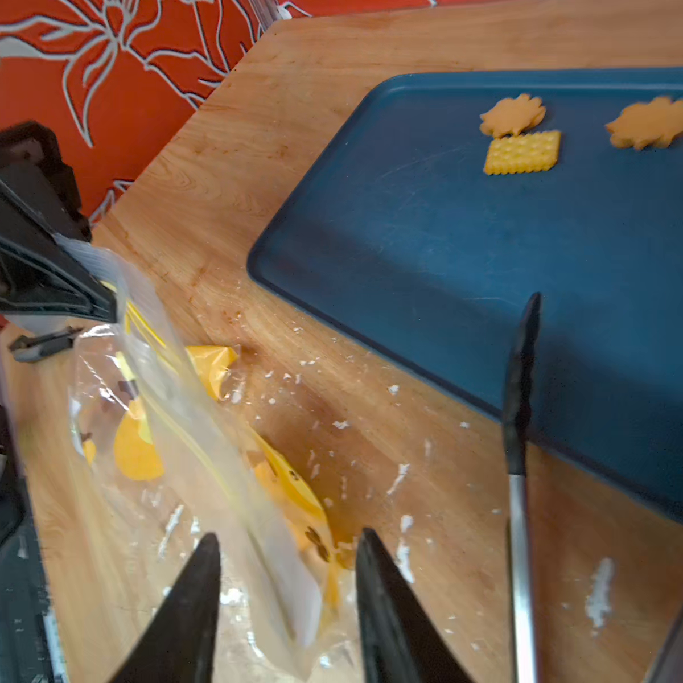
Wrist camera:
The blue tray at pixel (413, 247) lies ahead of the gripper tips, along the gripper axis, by 24.9 centimeters.
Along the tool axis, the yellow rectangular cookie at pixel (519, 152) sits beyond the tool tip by 26.2 centimeters.
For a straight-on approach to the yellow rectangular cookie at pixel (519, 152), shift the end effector 17.6 centimeters to the right and 7.2 centimeters up.
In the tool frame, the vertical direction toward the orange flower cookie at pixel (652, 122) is up.
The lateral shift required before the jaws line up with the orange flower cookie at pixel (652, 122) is 24.2 centimeters to the right.
